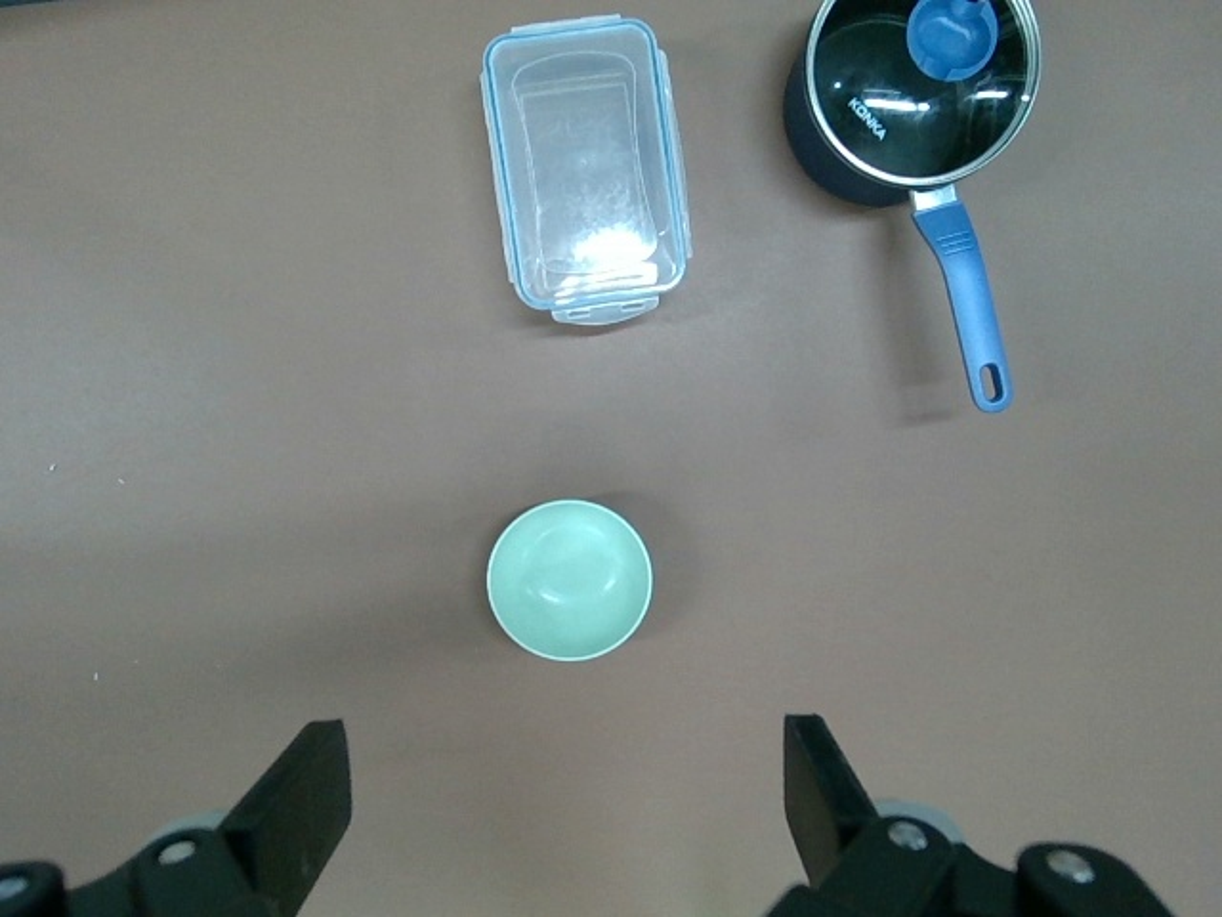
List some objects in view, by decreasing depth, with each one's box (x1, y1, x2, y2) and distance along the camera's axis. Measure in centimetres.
1. mint green bowl: [487, 501, 653, 661]; 63.9 cm
2. clear plastic food container: [481, 15, 691, 325]; 57.7 cm
3. saucepan with blue handle: [785, 0, 1041, 413]; 54.9 cm
4. glass pot lid: [806, 0, 1039, 187]; 54.7 cm

